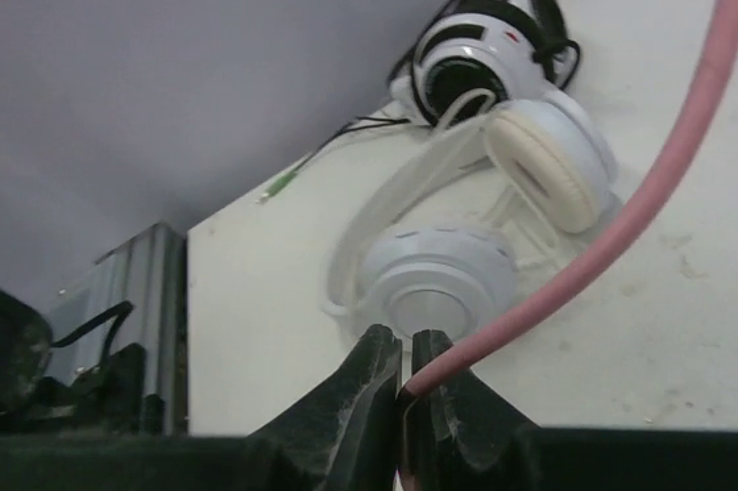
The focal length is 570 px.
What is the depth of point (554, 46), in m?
0.38
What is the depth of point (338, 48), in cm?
57.6
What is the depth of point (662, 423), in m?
0.26
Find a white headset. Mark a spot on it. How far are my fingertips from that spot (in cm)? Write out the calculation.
Where the fingertips would meet: at (405, 340), depth ≈ 14.9 cm
White headset: at (415, 277), depth ≈ 28.8 cm
Ahead = object depth - fingertip depth = 28.8 - 14.9 = 13.9 cm
Right of the fingertips ≈ 0.2 cm
Down from the fingertips ≈ -1.5 cm
Total distance = √(ahead² + right² + down²) = √(13.9² + 0.2² + (-1.5)²) = 14.0 cm
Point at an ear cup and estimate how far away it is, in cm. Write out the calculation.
Position in the image: (543, 152)
Edge pixels: (503, 110), (601, 213)
Span in the image = √((601 - 503)² + (213 - 110)²) = 142 px
Actual span ≈ 8.2 cm
Distance from the camera = focal length × actual span / span in the image = 570 × 8.2 / 142 = 32.9 cm
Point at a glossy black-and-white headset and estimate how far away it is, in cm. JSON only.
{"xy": [493, 46], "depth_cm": 38.3}
